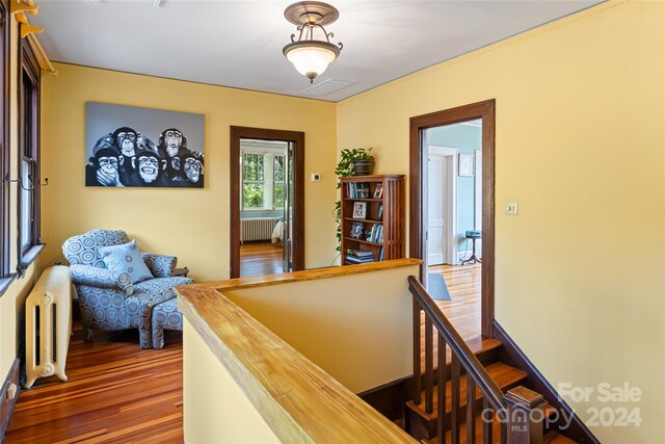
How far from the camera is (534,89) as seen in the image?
3.20 metres

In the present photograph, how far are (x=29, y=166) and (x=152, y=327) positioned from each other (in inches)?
70.8

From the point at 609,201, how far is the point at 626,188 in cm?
13

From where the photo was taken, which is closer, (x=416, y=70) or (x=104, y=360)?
(x=104, y=360)

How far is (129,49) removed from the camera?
3648 mm

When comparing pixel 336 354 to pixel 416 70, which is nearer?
pixel 336 354

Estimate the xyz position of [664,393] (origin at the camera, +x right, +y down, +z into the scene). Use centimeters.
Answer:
(213, 110, 252)

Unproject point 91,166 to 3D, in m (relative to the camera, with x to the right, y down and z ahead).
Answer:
(-2.55, -0.58, 4.17)

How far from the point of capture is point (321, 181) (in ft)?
18.7

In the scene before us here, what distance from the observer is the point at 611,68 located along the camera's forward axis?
8.95 feet

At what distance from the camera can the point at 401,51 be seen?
3.67 metres

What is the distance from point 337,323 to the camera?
99.0 inches

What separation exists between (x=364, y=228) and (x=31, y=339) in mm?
3563

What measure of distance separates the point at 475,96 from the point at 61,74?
4.15 metres

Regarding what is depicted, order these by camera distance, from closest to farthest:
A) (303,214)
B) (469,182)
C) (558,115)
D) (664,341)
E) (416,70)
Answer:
1. (664,341)
2. (558,115)
3. (416,70)
4. (303,214)
5. (469,182)

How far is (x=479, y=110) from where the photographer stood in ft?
12.0

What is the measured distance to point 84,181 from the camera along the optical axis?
4.16 m

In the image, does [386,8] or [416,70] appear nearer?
[386,8]

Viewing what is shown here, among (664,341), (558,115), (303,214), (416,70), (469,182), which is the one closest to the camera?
(664,341)

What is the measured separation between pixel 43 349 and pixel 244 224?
23.3 feet

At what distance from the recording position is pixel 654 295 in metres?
2.55

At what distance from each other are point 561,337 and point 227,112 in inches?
168

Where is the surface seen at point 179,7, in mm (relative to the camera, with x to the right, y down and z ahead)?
(-1103, -1541, 2828)
